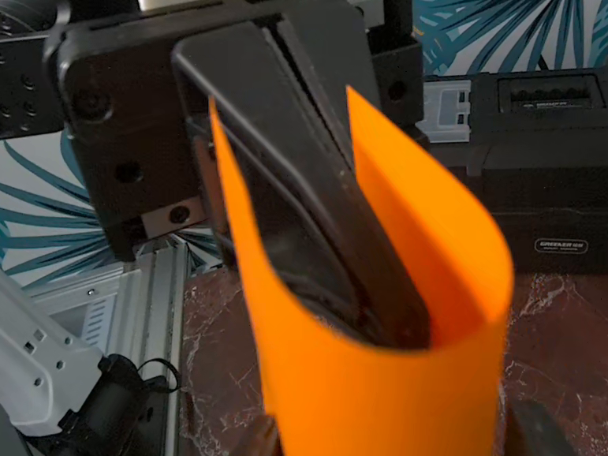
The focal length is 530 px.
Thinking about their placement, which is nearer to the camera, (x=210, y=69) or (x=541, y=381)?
(x=210, y=69)

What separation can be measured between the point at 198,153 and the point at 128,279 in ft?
2.426

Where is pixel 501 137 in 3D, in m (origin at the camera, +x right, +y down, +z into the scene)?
(0.227, -0.096, 0.575)

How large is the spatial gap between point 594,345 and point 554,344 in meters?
0.043

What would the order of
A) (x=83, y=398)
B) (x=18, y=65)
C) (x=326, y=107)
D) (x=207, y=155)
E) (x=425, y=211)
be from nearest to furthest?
1. (x=425, y=211)
2. (x=326, y=107)
3. (x=207, y=155)
4. (x=18, y=65)
5. (x=83, y=398)

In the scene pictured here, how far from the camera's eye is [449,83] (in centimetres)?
67.5

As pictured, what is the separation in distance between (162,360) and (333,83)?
639mm

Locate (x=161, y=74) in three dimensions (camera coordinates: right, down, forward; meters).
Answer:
(-0.033, -0.035, 0.130)

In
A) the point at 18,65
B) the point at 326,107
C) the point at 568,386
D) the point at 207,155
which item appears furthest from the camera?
the point at 568,386

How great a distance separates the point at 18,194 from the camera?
0.786 meters

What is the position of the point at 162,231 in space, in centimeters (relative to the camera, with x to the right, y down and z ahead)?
(-4.0, -0.1, 16.6)

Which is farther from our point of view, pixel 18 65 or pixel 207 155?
pixel 18 65

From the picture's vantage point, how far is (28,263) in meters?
0.862

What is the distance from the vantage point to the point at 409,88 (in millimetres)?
164

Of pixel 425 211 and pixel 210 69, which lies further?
pixel 210 69

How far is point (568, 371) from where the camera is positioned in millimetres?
566

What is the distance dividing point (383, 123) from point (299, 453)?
0.153ft

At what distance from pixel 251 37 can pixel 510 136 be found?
0.520m

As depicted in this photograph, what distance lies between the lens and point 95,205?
15.2cm

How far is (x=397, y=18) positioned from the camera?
0.512ft

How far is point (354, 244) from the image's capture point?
0.316 feet

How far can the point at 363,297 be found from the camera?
3.89 inches

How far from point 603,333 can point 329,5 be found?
58.4 centimetres
